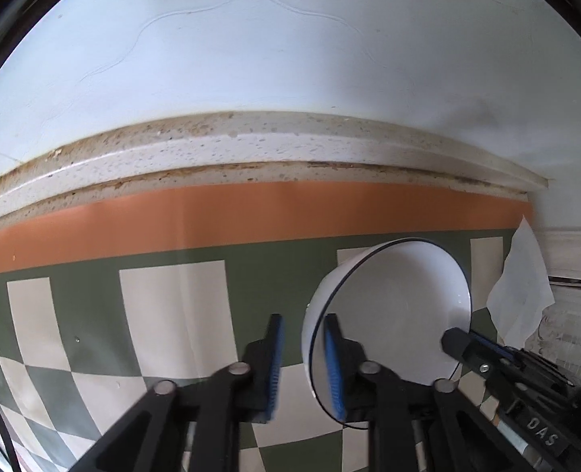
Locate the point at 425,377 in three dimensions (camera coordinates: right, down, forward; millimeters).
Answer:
(88, 91, 124)

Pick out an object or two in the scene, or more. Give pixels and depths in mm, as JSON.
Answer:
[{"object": "white bowl", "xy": [400, 305], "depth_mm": 137}, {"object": "speckled stone ledge", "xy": [259, 152], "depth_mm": 142}]

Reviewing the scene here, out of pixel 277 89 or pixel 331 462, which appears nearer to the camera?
pixel 277 89

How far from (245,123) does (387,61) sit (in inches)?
2.90

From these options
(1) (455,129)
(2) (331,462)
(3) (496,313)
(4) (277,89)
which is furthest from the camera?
(3) (496,313)

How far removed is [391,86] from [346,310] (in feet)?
0.393

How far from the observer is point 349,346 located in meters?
0.090

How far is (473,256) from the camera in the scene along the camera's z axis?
0.199m

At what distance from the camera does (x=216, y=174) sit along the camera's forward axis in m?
0.152

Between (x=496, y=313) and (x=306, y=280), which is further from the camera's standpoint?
(x=496, y=313)

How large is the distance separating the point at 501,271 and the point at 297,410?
10.47 inches

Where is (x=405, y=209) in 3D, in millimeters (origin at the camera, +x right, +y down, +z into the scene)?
(91, -22, 181)

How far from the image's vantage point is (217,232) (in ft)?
0.495

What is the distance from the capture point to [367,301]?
0.136m

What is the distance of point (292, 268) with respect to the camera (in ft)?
0.524

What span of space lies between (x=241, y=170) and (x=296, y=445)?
220mm

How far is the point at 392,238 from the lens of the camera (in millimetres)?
178

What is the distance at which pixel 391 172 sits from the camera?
18.0 cm
